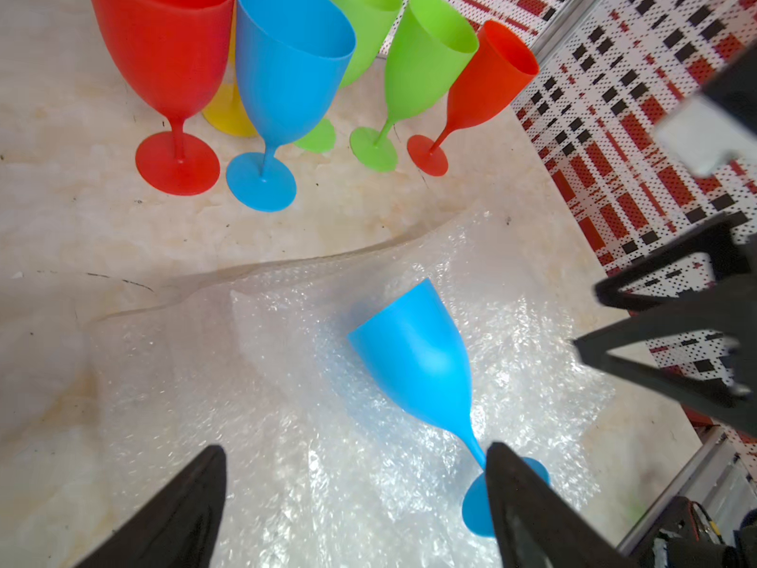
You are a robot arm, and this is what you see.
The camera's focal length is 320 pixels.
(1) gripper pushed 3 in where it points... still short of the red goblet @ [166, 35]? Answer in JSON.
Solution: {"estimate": true}
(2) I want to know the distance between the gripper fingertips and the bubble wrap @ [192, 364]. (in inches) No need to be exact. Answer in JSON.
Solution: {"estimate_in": 8}
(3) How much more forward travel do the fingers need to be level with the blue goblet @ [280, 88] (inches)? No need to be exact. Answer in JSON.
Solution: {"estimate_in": 8}
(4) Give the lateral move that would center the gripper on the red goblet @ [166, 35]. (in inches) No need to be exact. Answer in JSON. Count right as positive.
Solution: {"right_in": -4}
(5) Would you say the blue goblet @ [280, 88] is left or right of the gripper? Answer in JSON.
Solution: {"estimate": "left"}
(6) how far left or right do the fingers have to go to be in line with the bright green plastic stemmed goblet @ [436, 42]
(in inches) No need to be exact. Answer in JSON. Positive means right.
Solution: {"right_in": 3}
